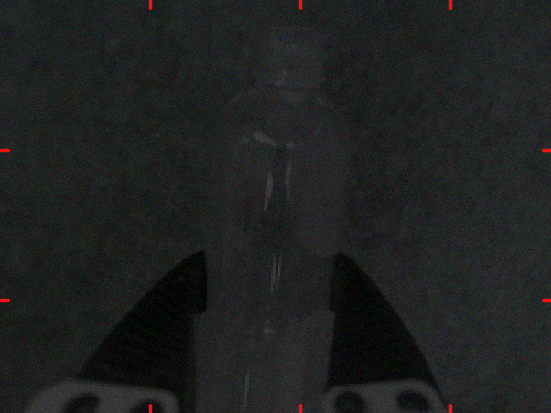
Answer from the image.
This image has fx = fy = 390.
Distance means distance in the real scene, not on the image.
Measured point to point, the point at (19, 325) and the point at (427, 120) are six inches apart.
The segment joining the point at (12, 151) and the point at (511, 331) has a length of nine inches.
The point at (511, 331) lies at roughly eight inches from the camera.
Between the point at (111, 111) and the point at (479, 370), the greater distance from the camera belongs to the point at (479, 370).
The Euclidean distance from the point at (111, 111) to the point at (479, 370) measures eight inches.
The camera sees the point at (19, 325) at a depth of five inches.
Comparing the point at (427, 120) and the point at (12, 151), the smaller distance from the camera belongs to the point at (12, 151).
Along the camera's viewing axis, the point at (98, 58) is five inches out.
